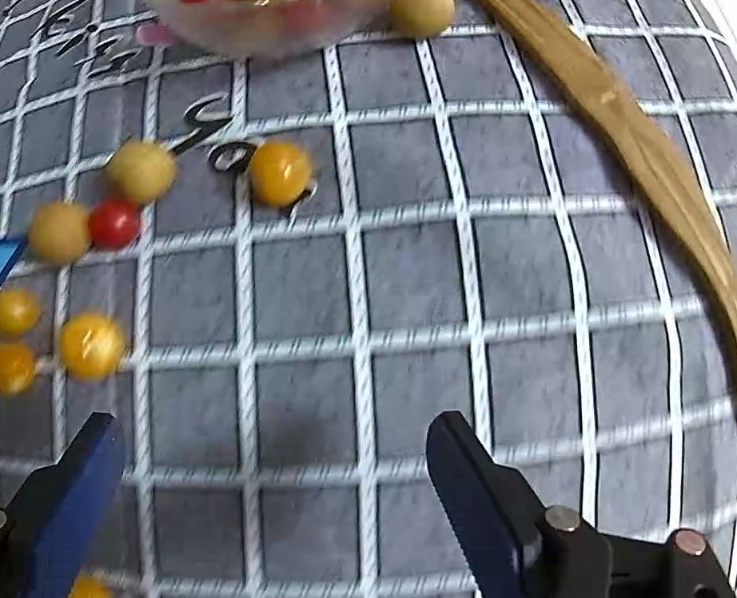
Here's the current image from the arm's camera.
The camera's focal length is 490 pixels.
What's the camera depth reading for the yellow tomato at (279, 172)? Use a full sentence. The depth of the yellow tomato at (279, 172) is 16cm.
how far is the long wooden stick at (647, 164) from the red tomato at (115, 223) in real life
Use a full sentence. Taking depth into account, the red tomato at (115, 223) and the long wooden stick at (647, 164) are 20cm apart.
How far away from the viewer does the long wooden stick at (647, 164) sit? Use a full sentence. The z-distance from the camera to the long wooden stick at (647, 164) is 17cm.
Using depth, how far is the spot at (93, 400) from the yellow tomato at (279, 172)? Use a full sentence. Taking depth into account, the spot at (93, 400) and the yellow tomato at (279, 172) are 11cm apart.
What depth would a depth sensor at the camera report for the red tomato at (115, 223)? Use a full sentence. The camera is separated from the red tomato at (115, 223) by 16cm.
